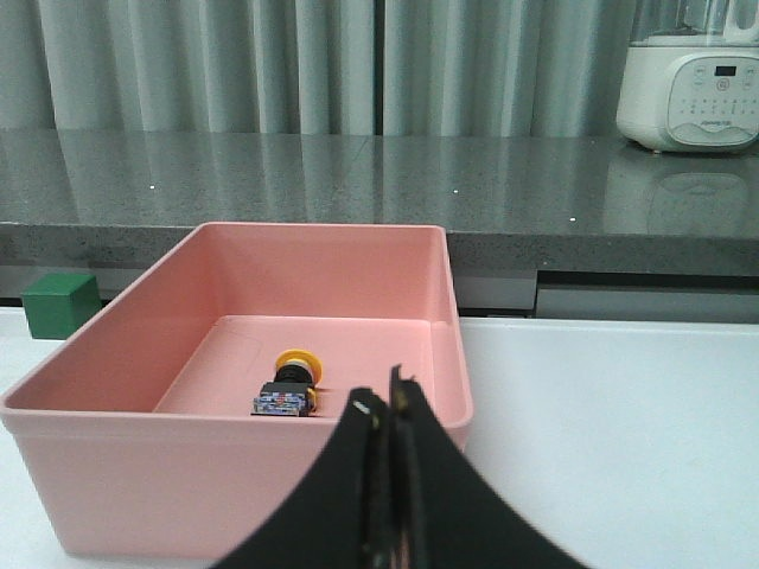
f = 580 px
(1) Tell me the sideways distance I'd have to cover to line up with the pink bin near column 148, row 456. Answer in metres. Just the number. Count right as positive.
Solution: -0.118
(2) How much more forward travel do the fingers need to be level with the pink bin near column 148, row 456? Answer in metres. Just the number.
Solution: 0.145
